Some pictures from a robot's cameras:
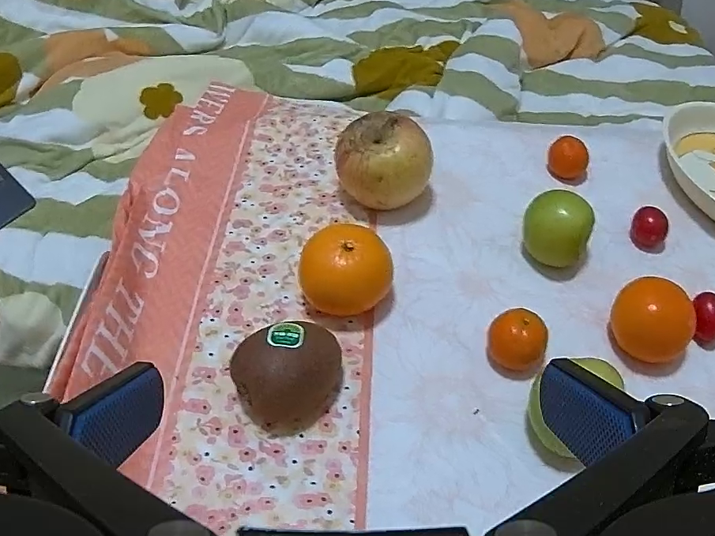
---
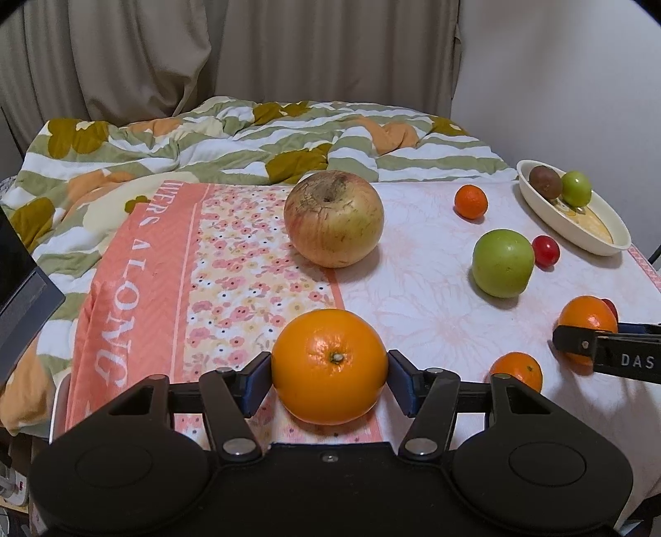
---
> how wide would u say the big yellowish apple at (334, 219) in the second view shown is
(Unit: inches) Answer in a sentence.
Measured across, the big yellowish apple at (334, 219) in the second view shown comes to 2.7 inches.
